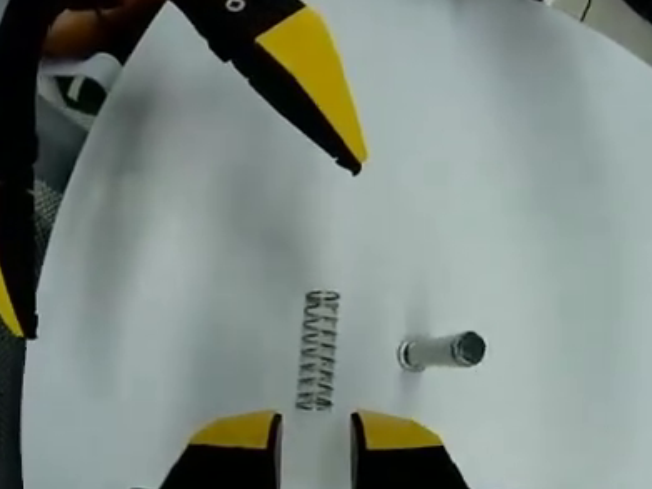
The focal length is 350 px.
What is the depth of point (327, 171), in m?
0.180
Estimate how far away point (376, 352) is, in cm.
15.4
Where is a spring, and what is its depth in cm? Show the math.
Location: (320, 347)
Endpoints: (313, 412), (322, 290)
Size in pixels = sqrt((322 - 313)^2 + (412 - 290)^2) = 122 px
Real size: about 5.5 cm
Depth = focal length * real size / size in pixels = 350 * 5.5 / 122 = 15.8 cm
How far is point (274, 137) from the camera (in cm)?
18.6
